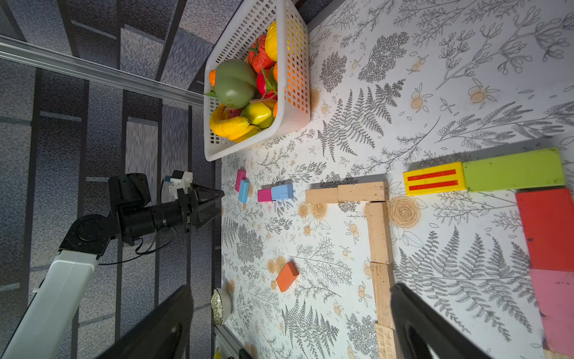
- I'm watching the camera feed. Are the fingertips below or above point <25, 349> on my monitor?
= Above.
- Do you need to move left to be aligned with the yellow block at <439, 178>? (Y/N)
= N.
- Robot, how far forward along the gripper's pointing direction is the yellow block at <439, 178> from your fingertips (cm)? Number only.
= 14.0
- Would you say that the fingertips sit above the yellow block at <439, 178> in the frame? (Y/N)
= N.
